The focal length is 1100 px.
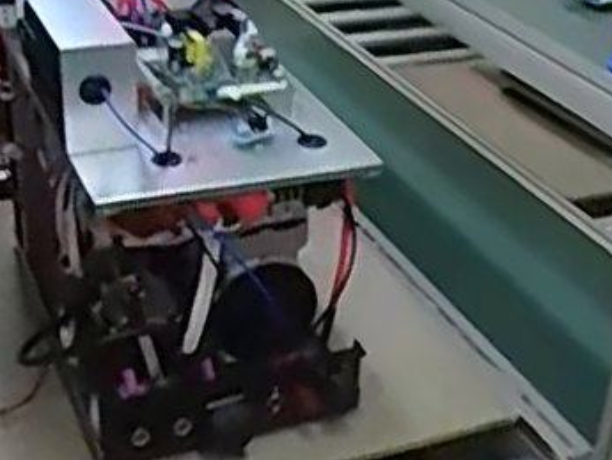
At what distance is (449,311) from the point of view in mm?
1498

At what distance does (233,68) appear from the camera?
120.7cm

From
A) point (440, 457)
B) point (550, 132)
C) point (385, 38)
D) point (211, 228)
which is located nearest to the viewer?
point (211, 228)

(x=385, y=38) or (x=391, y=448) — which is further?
(x=385, y=38)

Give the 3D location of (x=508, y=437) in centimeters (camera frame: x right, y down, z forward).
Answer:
(22.7, 23.3, 124.1)

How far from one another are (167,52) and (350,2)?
5.662 ft

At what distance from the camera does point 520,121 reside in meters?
2.362

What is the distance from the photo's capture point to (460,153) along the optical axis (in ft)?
6.635

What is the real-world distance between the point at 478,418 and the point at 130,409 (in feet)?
1.279

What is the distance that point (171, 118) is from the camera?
44.61 inches

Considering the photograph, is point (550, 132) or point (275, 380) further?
point (550, 132)

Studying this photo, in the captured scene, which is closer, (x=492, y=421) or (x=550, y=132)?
(x=492, y=421)

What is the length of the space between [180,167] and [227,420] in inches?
10.96

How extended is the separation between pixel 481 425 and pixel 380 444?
12.0 cm

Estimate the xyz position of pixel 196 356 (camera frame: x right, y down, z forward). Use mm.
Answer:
(-115, 131, 1143)

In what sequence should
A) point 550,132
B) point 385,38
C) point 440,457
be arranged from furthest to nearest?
1. point 385,38
2. point 550,132
3. point 440,457

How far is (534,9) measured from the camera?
1.610 m

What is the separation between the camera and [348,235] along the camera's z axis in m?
1.208

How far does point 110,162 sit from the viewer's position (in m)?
1.082

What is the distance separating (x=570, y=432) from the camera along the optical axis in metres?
1.269

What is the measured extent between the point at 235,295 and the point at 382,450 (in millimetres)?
236

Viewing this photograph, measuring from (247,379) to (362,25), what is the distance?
1766 millimetres

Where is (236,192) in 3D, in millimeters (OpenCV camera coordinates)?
(-65, -35, 1037)
